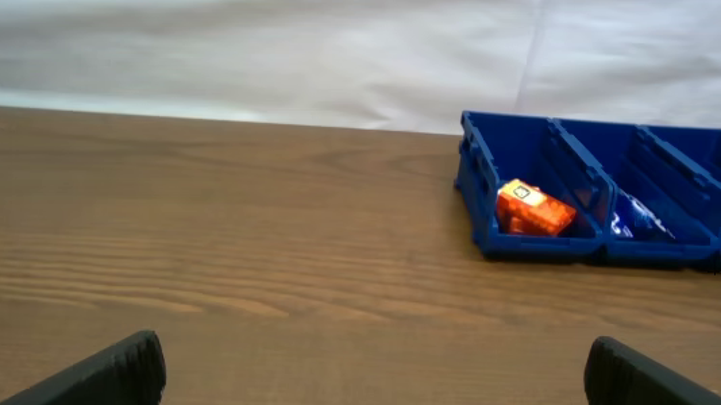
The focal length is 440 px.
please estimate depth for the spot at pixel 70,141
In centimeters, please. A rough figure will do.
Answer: 53 cm.
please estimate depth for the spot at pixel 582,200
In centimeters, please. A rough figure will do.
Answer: 38 cm.
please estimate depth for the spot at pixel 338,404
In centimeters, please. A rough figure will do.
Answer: 26 cm.
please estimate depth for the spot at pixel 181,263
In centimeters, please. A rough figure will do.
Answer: 36 cm.
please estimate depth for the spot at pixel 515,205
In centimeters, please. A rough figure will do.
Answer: 39 cm.
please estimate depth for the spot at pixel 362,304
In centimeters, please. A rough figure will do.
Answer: 33 cm.
